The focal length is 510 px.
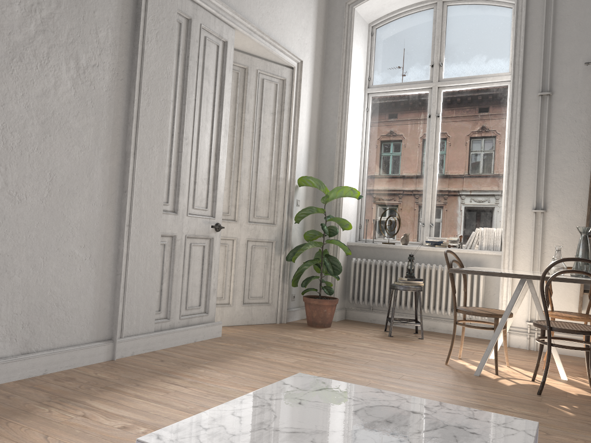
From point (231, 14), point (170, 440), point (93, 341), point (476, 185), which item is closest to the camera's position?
point (170, 440)

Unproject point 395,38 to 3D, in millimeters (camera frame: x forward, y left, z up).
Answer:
(6388, -1250, 2342)

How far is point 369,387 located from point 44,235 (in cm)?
224

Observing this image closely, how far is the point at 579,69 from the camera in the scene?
4929 millimetres

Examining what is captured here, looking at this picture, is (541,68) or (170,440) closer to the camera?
(170,440)

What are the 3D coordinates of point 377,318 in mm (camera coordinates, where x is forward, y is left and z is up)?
(6027, -962, -1086)

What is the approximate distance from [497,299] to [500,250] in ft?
1.73

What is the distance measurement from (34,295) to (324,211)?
324cm

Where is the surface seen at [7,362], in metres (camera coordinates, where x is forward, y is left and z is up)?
(2.90, 1.63, -0.77)

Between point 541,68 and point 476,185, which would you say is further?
point 476,185

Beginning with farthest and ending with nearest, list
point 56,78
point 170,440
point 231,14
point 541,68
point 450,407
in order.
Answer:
point 541,68 → point 231,14 → point 56,78 → point 450,407 → point 170,440

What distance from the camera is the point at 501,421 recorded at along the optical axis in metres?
1.57

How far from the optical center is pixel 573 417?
9.62 ft

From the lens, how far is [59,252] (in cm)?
319

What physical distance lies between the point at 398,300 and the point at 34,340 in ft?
12.6

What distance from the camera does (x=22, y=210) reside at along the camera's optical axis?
297 cm

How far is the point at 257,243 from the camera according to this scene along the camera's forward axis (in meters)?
5.42

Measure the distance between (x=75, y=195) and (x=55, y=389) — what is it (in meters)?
1.18

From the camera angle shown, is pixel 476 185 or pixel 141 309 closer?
pixel 141 309

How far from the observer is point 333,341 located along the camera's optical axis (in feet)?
15.7

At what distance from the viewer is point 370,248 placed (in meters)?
6.14

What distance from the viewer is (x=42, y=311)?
3109 millimetres

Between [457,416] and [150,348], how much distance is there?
9.20 ft
